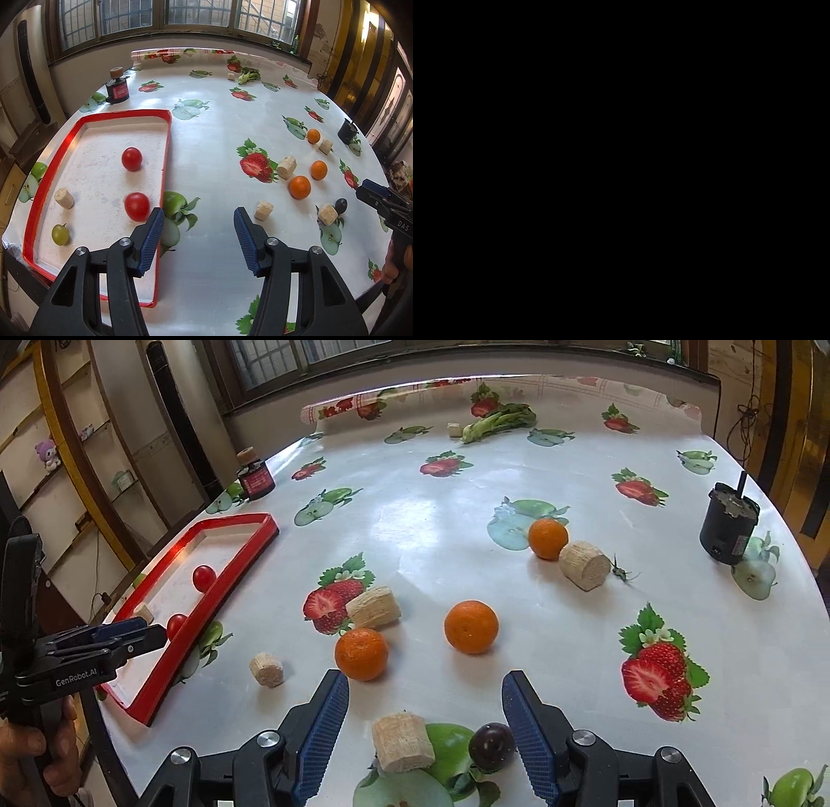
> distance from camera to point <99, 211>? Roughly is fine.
approx. 7 in
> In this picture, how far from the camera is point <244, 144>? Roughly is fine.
approx. 11 in
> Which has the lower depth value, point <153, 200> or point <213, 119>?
point <153, 200>
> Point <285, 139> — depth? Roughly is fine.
approx. 12 in
